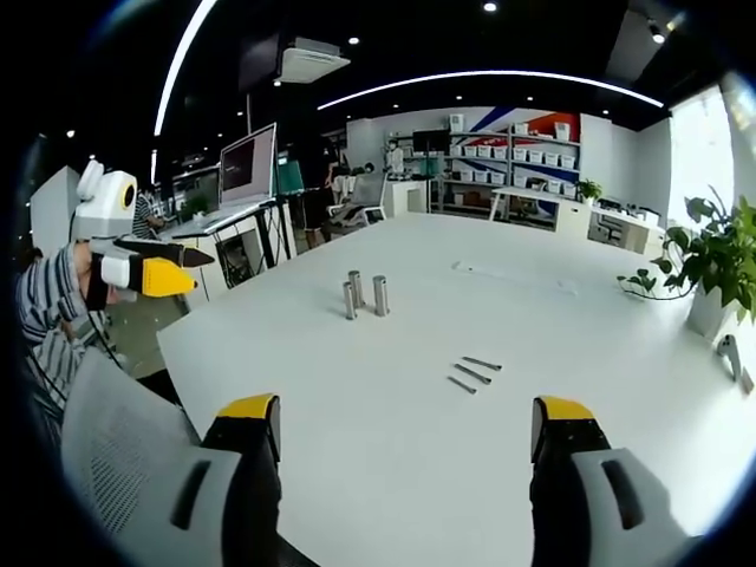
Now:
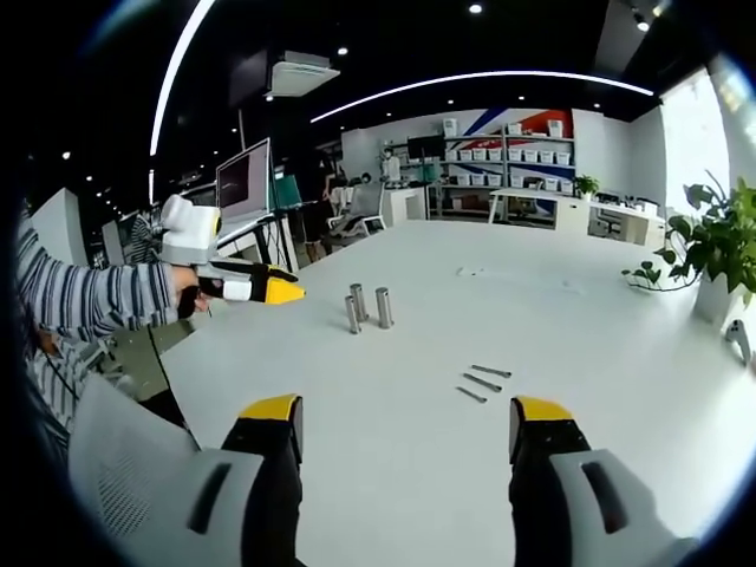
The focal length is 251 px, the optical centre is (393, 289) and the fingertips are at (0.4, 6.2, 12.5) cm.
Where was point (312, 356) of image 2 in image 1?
[307, 340]
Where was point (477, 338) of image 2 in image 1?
[471, 331]
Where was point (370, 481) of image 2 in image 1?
[360, 467]
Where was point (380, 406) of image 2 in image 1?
[373, 392]
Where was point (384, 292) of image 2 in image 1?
[382, 280]
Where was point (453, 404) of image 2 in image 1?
[444, 395]
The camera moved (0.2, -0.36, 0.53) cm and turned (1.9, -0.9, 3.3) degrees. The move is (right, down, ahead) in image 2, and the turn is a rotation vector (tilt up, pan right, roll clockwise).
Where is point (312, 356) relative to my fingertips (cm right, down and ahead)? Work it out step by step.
In image 1: (307, 340)
Lens distortion: small
With the camera's turn undone = (307, 340) rotated by (-1.9, 0.9, -3.3) degrees = (314, 353)
Disparity in y = 353 − 356 = -3 px, too small to triangulate
Depth by eye ≈ 35.3 cm
Right of the camera ≈ -12.1 cm
Down from the camera ≈ 10.0 cm
Offset = (right, down, depth) − fingertips = (-12.1, 10.0, 35.3) − (0.4, 6.2, 12.5) = (-12.5, 3.8, 22.8) cm
Would closing now pinch that exact spot? no
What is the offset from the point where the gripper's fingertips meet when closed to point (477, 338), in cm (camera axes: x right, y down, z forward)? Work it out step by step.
In image 1: (471, 331)
Lens distortion: small
With the camera's turn undone = (471, 331) rotated by (-1.9, 0.9, -3.3) degrees = (478, 335)
Disparity in y = 335 − 338 = -3 px, too small to triangulate
Depth by eye ≈ 35.2 cm
Right of the camera ≈ 12.5 cm
Down from the camera ≈ 7.3 cm
Offset = (right, down, depth) − fingertips = (12.5, 7.3, 35.2) − (0.4, 6.2, 12.5) = (12.1, 1.1, 22.7) cm
Would closing now pinch that exact spot? no
